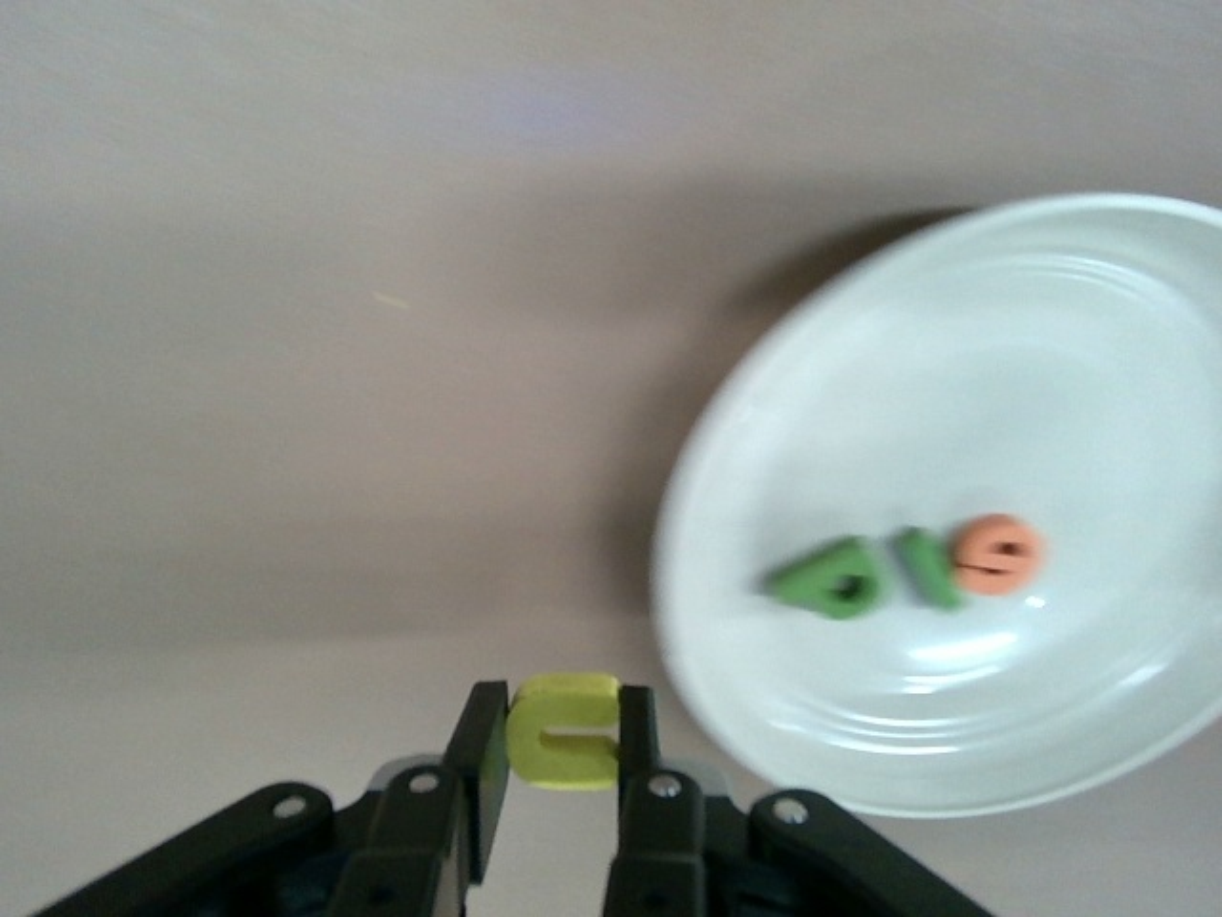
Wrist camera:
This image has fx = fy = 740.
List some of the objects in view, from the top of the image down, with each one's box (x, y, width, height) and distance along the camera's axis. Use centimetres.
1. white plate: [655, 195, 567, 621], 20.3 cm
2. green letter toy: [766, 537, 120, 84], 22.9 cm

